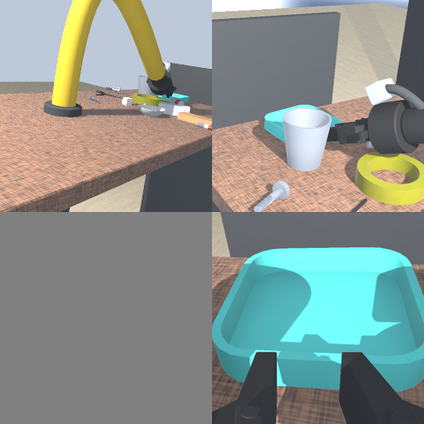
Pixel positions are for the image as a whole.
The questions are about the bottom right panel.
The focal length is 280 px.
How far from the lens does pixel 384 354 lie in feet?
0.508

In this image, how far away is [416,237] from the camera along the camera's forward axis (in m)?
0.455

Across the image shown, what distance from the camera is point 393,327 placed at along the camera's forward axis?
0.171 metres

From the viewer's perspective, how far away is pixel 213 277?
0.739 feet

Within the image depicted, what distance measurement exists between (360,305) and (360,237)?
30.7 centimetres

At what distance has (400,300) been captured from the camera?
0.191 metres

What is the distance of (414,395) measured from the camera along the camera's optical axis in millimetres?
138

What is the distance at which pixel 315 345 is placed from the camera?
160mm

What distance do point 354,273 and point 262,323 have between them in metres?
0.084

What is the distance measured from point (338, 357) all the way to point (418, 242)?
0.385 m

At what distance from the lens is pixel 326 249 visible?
8.40 inches

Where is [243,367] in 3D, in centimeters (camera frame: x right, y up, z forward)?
(-3.6, -2.4, 13.5)

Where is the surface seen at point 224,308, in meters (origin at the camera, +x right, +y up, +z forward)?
(-0.054, 0.005, 0.159)

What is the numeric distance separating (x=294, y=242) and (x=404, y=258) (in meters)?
0.318

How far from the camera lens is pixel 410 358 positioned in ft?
0.423

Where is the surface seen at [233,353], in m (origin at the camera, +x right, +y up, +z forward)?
(-0.040, -0.017, 0.132)
